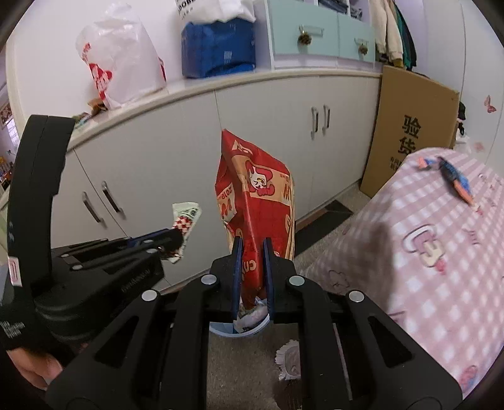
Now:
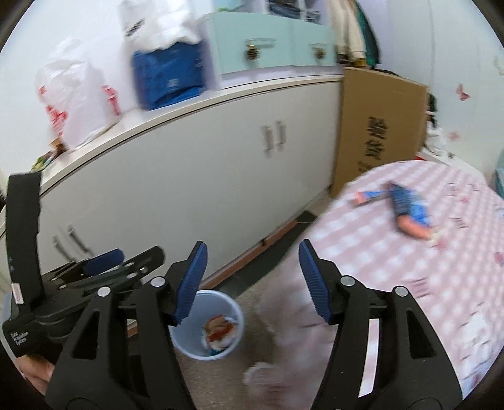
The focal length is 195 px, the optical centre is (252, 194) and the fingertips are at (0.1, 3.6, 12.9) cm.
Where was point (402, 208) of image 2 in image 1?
[454, 175]
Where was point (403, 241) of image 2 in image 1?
[455, 202]
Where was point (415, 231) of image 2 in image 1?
[465, 195]
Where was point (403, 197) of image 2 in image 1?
[453, 169]
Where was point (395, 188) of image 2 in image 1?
[445, 162]
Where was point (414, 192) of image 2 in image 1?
[458, 169]
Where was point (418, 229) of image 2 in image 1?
[466, 193]
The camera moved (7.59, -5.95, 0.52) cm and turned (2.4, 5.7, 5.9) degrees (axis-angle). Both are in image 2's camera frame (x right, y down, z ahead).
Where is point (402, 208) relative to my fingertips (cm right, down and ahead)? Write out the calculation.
In image 1: (454, 175)
Lens distortion: too large to triangulate
Depth by eye ≈ 16.8 cm
Right of the camera ≈ 16.5 cm
Down from the camera ≈ 1.6 cm
From the fingertips = (right, down, depth) - fingertips = (16.5, 1.6, 16.8) - (0.1, 3.6, 12.9) = (16.4, -2.0, 3.9) cm
Is that point where the fingertips would close? no
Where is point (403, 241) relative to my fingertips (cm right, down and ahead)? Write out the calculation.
In image 1: (455, 202)
Lens distortion: too large to triangulate
Depth by eye ≈ 15.7 cm
Right of the camera ≈ 16.1 cm
Down from the camera ≈ 5.1 cm
From the fingertips = (right, down, depth) - fingertips = (16.1, 5.1, 15.7) - (0.1, 3.6, 12.9) = (16.0, 1.5, 2.8) cm
Is that point where the fingertips would close? no
